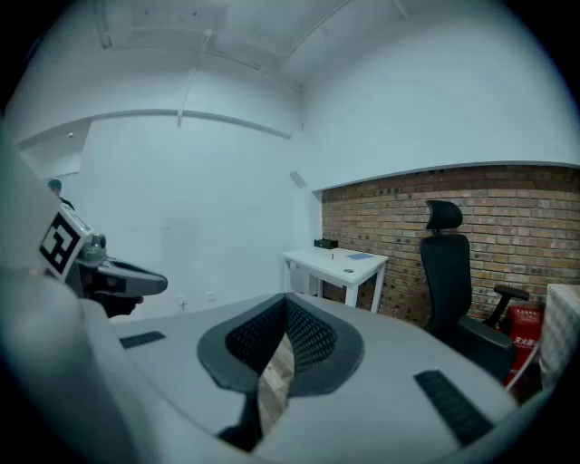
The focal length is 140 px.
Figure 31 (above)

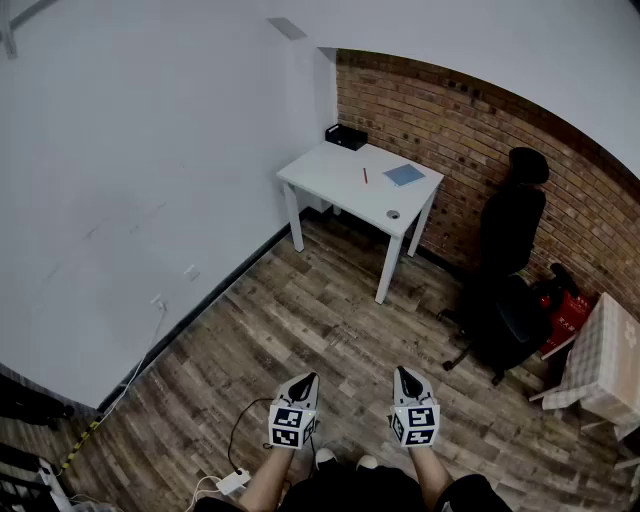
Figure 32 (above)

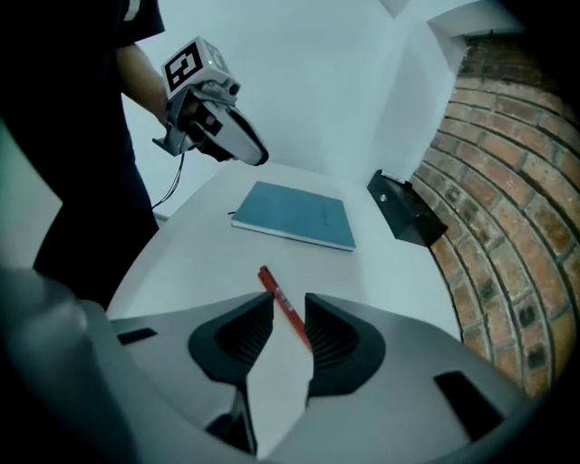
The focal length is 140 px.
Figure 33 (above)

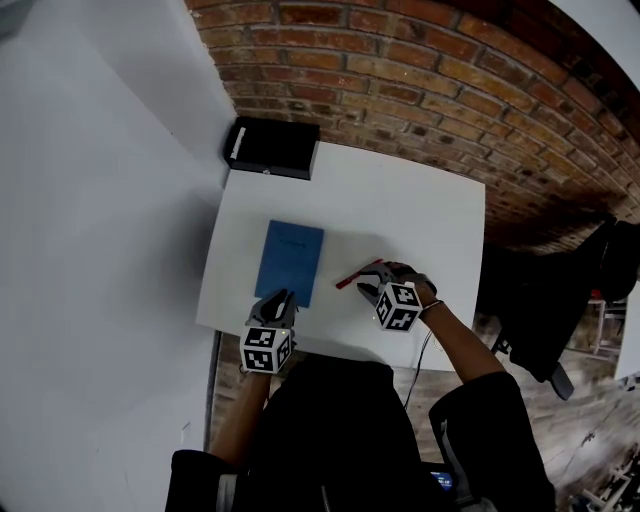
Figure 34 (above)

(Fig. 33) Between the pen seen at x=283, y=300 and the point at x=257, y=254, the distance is 8 centimeters.
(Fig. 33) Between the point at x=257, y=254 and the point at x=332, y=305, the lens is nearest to the point at x=332, y=305.
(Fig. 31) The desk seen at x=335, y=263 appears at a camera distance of 97 centimeters.
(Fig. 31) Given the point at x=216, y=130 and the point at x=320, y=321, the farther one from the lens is the point at x=216, y=130.
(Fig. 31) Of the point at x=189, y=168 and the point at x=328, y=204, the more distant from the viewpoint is the point at x=328, y=204.
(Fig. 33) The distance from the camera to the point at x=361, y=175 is 44 centimeters.
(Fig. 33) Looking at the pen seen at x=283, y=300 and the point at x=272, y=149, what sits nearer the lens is the pen seen at x=283, y=300.
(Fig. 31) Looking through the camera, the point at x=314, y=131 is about 143 centimeters away.
